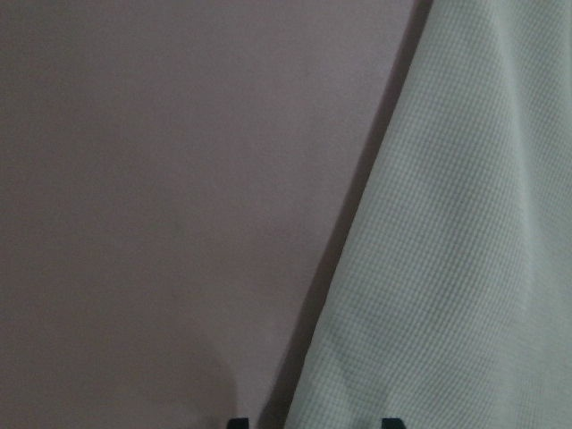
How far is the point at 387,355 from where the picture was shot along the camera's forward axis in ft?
0.55

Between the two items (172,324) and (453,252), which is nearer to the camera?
(172,324)

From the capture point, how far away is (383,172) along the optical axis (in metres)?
0.17

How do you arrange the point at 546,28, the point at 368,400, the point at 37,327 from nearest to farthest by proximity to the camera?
the point at 37,327, the point at 368,400, the point at 546,28

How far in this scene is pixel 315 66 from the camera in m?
0.17

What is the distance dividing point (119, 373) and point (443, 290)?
0.424 feet

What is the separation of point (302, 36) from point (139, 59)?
6.3 cm

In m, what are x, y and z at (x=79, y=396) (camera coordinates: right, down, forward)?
(-0.072, 0.062, 0.144)

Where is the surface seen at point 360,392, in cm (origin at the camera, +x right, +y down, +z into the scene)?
(3.0, 7.0, 16.6)

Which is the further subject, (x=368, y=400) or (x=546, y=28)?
(x=546, y=28)

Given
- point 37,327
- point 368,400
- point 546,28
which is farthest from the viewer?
point 546,28

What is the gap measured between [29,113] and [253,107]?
0.08 m

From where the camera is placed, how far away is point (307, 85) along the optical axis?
166 mm

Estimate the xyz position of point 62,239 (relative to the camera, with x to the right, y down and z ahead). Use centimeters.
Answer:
(-7.6, 0.8, 14.1)

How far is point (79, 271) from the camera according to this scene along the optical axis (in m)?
0.14

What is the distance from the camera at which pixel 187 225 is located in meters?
0.15

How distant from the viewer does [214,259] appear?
0.513ft

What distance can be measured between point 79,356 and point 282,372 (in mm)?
75

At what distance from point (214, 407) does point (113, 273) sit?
0.06 meters

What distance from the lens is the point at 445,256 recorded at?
0.17m

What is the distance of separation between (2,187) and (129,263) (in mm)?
47

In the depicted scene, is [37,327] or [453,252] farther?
[453,252]

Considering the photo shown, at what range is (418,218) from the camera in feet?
0.56
